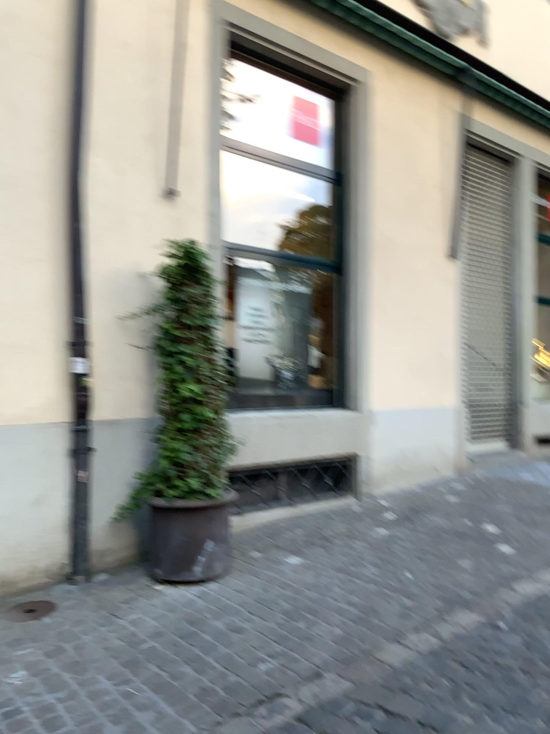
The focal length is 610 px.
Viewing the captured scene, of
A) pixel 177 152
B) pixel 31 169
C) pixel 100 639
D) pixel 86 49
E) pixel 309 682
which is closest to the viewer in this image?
pixel 309 682

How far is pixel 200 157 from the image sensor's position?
4668 mm

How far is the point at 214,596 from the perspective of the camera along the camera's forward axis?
3428 mm

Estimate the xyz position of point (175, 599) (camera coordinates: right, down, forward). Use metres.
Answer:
(-0.56, 1.35, 3.42)

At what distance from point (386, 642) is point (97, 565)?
2003 mm

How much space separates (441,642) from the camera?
9.28 feet

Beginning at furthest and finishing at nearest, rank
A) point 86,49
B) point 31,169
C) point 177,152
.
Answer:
1. point 177,152
2. point 86,49
3. point 31,169

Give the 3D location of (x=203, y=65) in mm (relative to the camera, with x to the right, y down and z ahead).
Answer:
(-544, -2259, 4699)

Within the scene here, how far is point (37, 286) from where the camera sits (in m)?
3.81

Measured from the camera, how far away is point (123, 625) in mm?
3129

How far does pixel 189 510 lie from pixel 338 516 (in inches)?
57.0

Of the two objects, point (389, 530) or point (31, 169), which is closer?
point (31, 169)

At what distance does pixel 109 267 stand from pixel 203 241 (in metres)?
0.83

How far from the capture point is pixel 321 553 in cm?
400

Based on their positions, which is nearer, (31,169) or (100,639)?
(100,639)

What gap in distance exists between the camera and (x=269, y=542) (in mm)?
4254

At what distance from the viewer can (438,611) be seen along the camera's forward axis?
3152 mm

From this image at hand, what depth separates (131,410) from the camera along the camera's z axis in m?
4.22

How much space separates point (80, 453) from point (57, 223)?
4.88 ft

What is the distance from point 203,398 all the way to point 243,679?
6.10 ft

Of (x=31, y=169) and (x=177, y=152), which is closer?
(x=31, y=169)

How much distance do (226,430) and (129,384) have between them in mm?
938

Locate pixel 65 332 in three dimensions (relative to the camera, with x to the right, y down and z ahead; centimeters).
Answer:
(-135, -17, 394)
